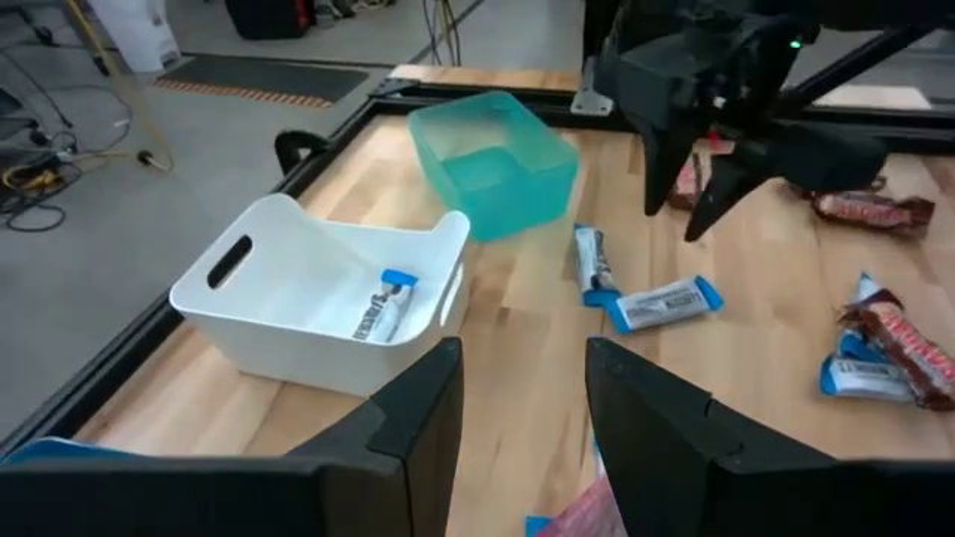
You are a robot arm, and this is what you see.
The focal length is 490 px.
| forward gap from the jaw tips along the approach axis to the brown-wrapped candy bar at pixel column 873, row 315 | 8.5 inches |
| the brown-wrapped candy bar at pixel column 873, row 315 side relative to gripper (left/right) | Right |
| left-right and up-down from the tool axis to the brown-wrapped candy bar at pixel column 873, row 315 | Right by 10.6 inches and down by 3.6 inches |
